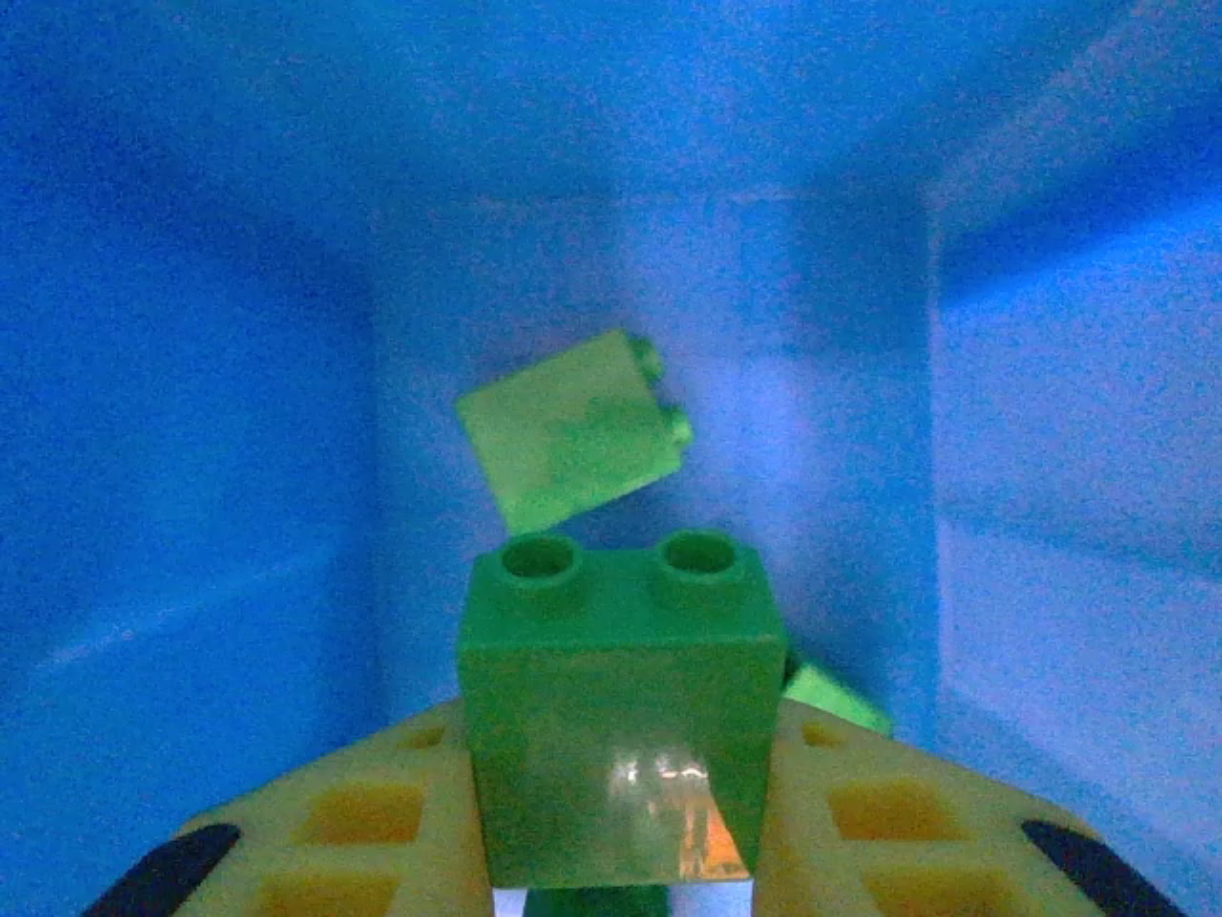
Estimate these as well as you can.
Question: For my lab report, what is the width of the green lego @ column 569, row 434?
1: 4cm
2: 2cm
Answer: 1

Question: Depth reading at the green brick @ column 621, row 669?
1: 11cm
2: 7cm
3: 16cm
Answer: 2

